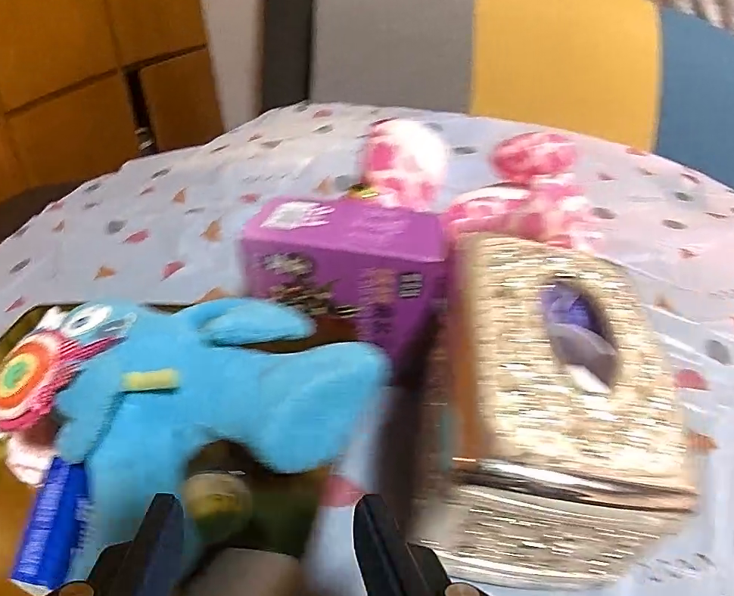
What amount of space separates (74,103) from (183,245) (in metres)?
0.811

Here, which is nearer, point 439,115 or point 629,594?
point 629,594

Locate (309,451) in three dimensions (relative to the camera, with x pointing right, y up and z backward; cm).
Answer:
(-2.3, -6.3, -18.3)

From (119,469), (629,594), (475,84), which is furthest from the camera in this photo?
(475,84)

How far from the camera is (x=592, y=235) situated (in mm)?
327

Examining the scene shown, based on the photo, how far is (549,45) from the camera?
76.5 centimetres

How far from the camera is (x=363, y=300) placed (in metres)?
0.268

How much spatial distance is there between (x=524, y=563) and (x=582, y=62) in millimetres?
888

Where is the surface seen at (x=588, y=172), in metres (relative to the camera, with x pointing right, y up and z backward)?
(0.337, 0.197, -0.627)

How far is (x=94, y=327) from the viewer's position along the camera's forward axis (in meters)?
0.212

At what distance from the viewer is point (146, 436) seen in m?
0.179

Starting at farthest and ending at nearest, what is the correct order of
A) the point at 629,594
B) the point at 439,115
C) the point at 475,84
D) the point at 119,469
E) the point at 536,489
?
the point at 475,84
the point at 439,115
the point at 629,594
the point at 119,469
the point at 536,489

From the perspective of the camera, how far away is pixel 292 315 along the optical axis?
219mm

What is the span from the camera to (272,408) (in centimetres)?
17.9

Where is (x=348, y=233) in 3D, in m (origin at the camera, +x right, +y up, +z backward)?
(-0.010, 0.037, -0.265)

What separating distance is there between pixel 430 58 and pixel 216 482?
91.8 centimetres

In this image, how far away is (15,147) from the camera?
790 millimetres

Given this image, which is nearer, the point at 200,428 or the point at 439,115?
the point at 200,428

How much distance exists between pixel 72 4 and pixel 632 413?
1288mm

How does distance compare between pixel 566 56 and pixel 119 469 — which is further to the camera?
pixel 566 56

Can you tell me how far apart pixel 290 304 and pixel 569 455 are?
18.6 centimetres

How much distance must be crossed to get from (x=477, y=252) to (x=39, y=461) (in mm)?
274

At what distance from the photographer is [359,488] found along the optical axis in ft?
0.793
